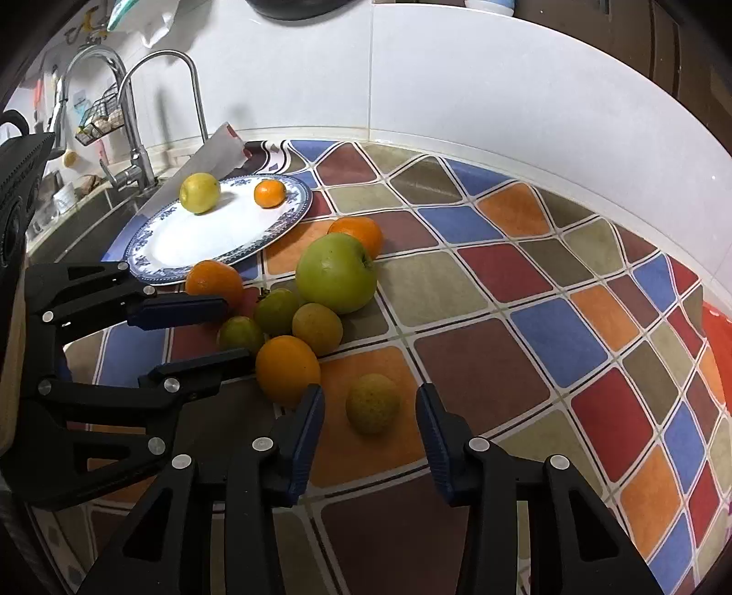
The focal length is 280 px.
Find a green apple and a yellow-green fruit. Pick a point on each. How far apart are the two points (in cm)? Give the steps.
Green apple: pixel (334, 273), depth ≈ 15.0 cm
Yellow-green fruit: pixel (372, 401), depth ≈ 12.2 cm
Offset across the image ≈ 6.4 cm
Depth offset = 15.0 - 12.2 = 2.8 cm
Straight-line distance = √(offset across the image² + depth offset²) = √(6.4² + 2.8²) = 7.0 cm
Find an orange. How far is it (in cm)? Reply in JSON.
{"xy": [286, 366], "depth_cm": 12.4}
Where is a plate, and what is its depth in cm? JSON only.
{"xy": [176, 238], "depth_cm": 24.3}
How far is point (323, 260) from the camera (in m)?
0.15
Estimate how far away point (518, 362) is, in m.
0.16
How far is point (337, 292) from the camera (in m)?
0.15
